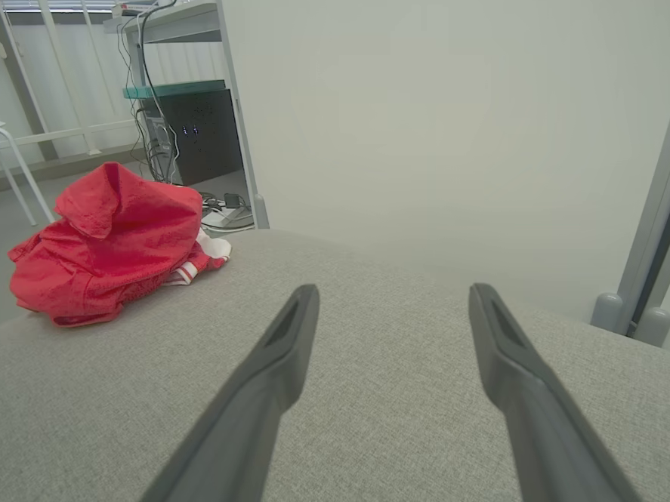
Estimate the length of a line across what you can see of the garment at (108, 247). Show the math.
Actual size ≈ 12.9 cm
Endpoints: (74, 182), (136, 298)
Size in the image = √((136 - 74)² + (298 - 182)²) = 132 px
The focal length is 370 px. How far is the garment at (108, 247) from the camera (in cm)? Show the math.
Depth = focal length × actual size / size in the image = 370 × 12.9 / 132 = 36.2 cm
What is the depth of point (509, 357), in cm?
8.0
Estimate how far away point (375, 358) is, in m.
0.31
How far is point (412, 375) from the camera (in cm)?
29.0
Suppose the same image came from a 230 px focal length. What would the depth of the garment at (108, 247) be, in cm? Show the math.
Depth = focal length × actual size / size in the image = 230 × 12.9 / 132 = 22.5 cm
